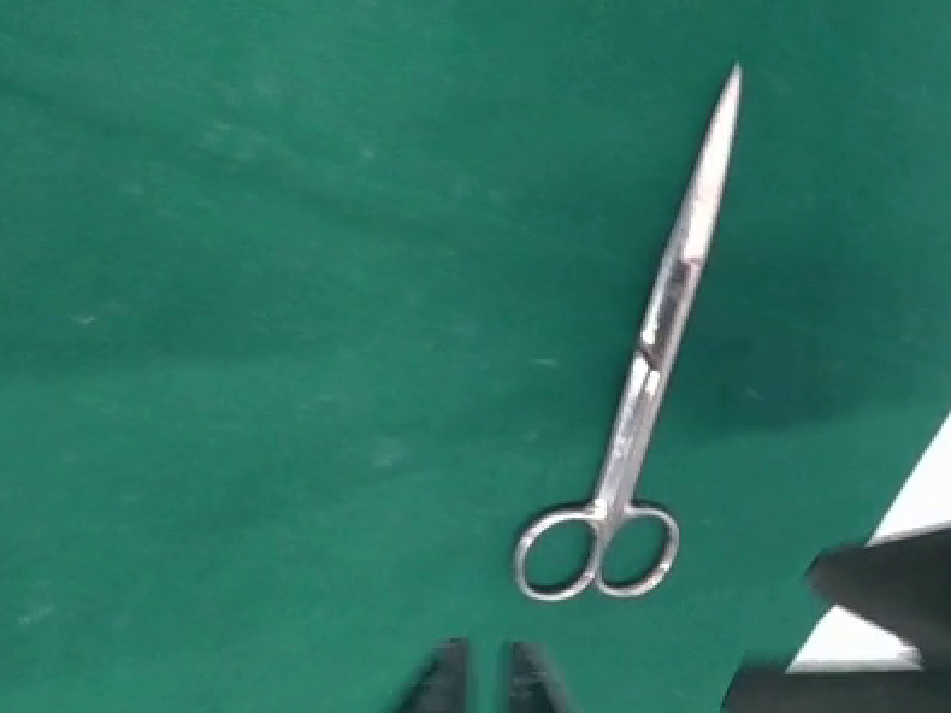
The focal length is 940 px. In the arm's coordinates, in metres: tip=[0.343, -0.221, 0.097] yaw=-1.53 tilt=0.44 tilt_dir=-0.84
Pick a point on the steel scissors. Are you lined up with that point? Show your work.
Steel scissors: pixel (610, 511)
Where the gripper would land: (378, 422)
Error right in the picture ≈ 0.059 m
Error up in the picture ≈ -0.037 m
Picture right, in the arm's axes = (cos(yaw), sin(yaw)) = (cos(-1.53), sin(-1.53)) = (0.041, -0.999)
Picture up, in the arm's axes = (-sin(yaw), cos(yaw)) = (0.999, 0.041)
Move = error right × picture right + error up × picture up = 0.059 × (0.041, -0.999) + (-0.037) × (0.999, 0.041) = (-0.035, -0.060) m
Target = tip + move = (0.343, -0.221) + (-0.035, -0.060) = (0.308, -0.281) m
Distance to move = √((-0.035)² + (-0.060)²) = 0.069 m
Lined up (within 0.02 m)? 0.069 ≥ 0.02, so no
